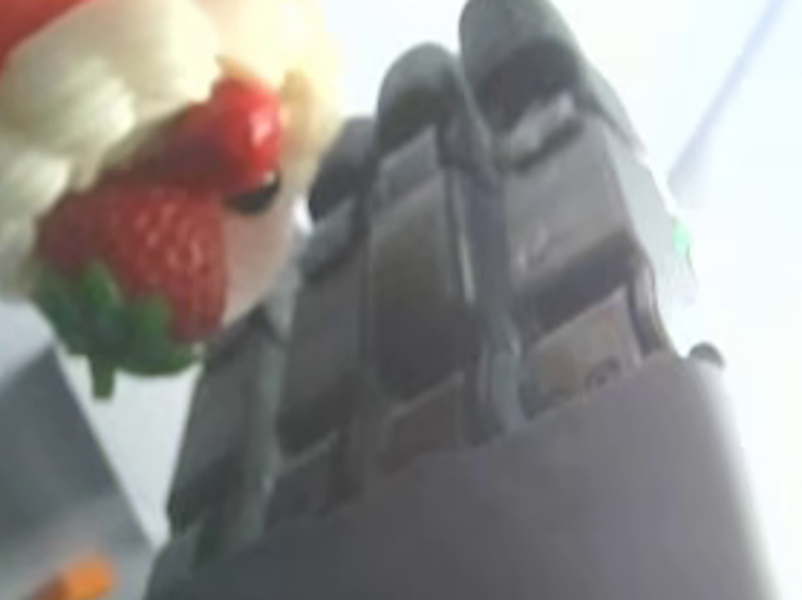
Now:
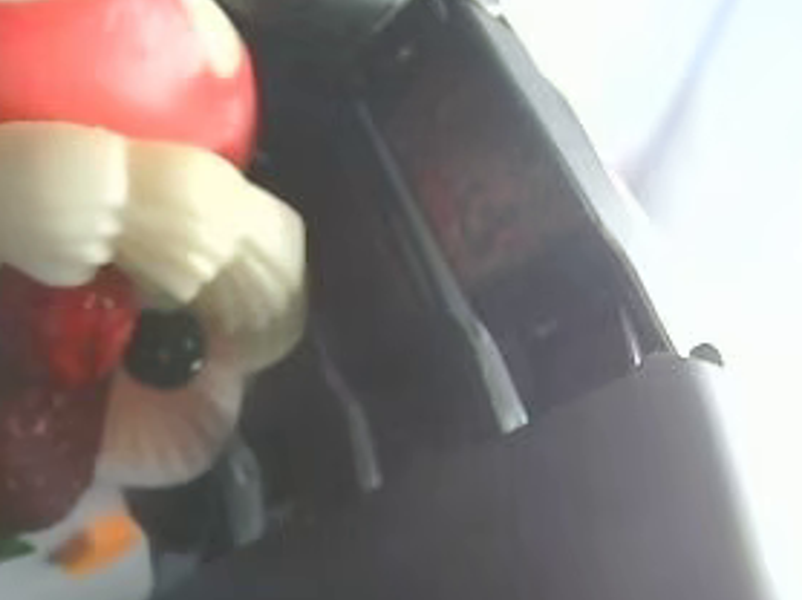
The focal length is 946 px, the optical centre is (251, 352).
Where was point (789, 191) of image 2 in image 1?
out of view
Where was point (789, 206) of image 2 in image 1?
out of view
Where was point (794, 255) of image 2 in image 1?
out of view
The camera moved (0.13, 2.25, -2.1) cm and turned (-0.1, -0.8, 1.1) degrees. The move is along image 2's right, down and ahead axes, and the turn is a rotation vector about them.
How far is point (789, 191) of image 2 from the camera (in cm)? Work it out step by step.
In image 1: out of view, so can't triangulate
Depth by eye ~ 40.7 cm
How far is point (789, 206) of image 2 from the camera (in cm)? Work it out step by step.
In image 1: out of view, so can't triangulate
Depth by eye ~ 41.3 cm
